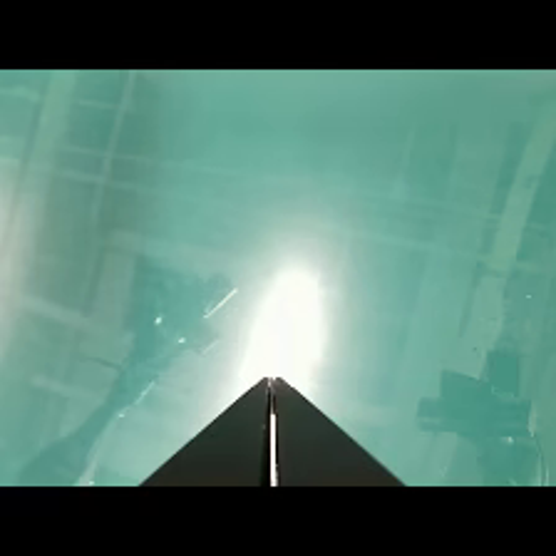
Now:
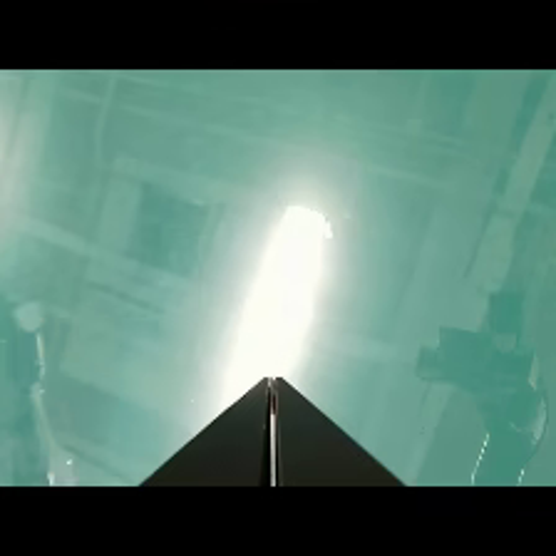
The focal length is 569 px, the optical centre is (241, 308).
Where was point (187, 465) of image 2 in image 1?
on the gripper
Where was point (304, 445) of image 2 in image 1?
on the gripper
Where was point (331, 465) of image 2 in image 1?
on the gripper
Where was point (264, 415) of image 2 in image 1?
on the gripper
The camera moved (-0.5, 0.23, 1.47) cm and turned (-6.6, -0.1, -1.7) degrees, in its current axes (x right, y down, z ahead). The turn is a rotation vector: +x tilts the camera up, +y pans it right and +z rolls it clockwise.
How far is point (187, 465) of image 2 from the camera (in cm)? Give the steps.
Same point in image 1: it moves with the camera, so can't triangulate
Depth: about 11.1 cm
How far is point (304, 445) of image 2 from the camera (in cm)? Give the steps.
Same point in image 1: it moves with the camera, so can't triangulate
Depth: about 12.4 cm
